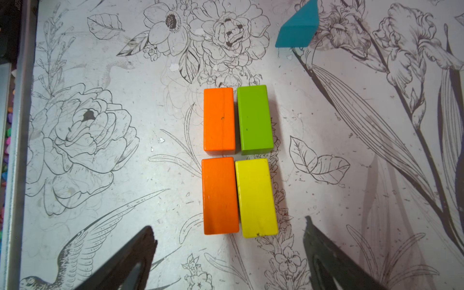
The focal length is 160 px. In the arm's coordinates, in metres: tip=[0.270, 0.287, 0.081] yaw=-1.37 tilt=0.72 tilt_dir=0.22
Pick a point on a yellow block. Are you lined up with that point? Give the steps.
Yellow block: pixel (255, 198)
Where the gripper would land, going straight down: (229, 220)
Offset right in the image ≈ 0.023 m
Offset up in the image ≈ 0.017 m
Image right, in the arm's axes = (cos(yaw), sin(yaw)) = (cos(-1.37), sin(-1.37)) = (0.199, -0.980)
Image up, in the arm's axes = (-sin(yaw), cos(yaw)) = (0.980, 0.199)
Move = offset right × image right + offset up × image up = 0.023 × (0.199, -0.980) + 0.017 × (0.980, 0.199) = (0.021, -0.019) m
Target = tip + move = (0.270, 0.287) + (0.021, -0.019) = (0.291, 0.268) m
Length of the move = √(0.021² + (-0.019)²) = 0.028 m
Lined up (within 0.02 m)? 0.028 ≥ 0.02, so no
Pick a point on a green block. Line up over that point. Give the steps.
Green block: pixel (253, 118)
Where the gripper would land, going straight down: (229, 220)
Offset right in the image ≈ 0.023 m
Offset up in the image ≈ 0.085 m
Image right, in the arm's axes = (cos(yaw), sin(yaw)) = (cos(-1.37), sin(-1.37)) = (0.199, -0.980)
Image up, in the arm's axes = (-sin(yaw), cos(yaw)) = (0.980, 0.199)
Move = offset right × image right + offset up × image up = 0.023 × (0.199, -0.980) + 0.085 × (0.980, 0.199) = (0.088, -0.006) m
Target = tip + move = (0.270, 0.287) + (0.088, -0.006) = (0.358, 0.281) m
Length of the move = √(0.088² + (-0.006)²) = 0.088 m
Already lined up (within 0.02 m)? 0.088 ≥ 0.02, so no
